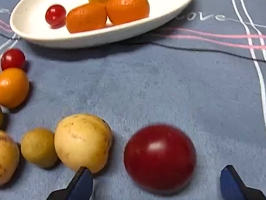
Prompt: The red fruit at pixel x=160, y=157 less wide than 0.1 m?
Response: yes

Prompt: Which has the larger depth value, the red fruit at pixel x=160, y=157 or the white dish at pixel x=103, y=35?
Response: In this photo, of the red fruit at pixel x=160, y=157 and the white dish at pixel x=103, y=35, the more distant one is the white dish.

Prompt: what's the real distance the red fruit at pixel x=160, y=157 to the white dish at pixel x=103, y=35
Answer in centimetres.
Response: The Euclidean distance from the red fruit at pixel x=160, y=157 to the white dish at pixel x=103, y=35 measures 12.7 cm.

